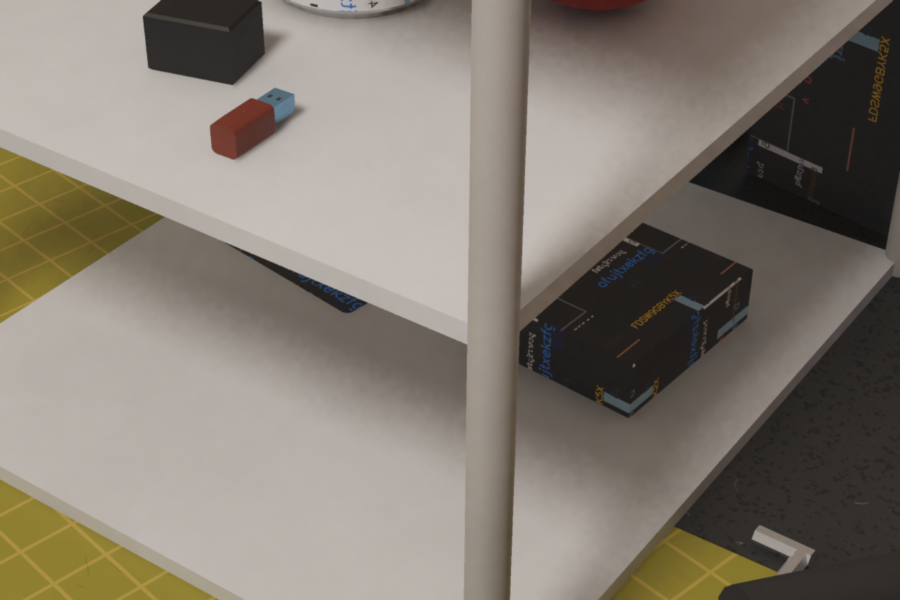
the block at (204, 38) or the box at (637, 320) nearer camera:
The block
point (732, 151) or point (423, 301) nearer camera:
Point (423, 301)
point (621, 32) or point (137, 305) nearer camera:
Point (621, 32)
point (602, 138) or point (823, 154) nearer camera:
Point (602, 138)
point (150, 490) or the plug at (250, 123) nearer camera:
The plug at (250, 123)
